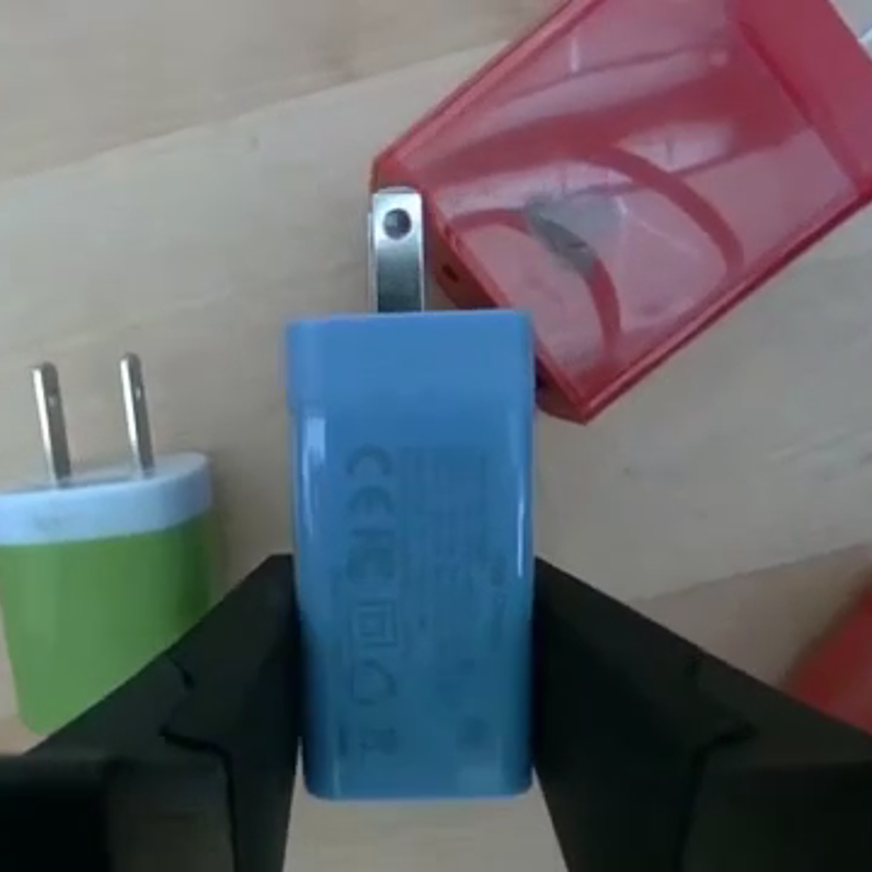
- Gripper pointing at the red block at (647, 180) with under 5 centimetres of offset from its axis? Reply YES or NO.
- NO.
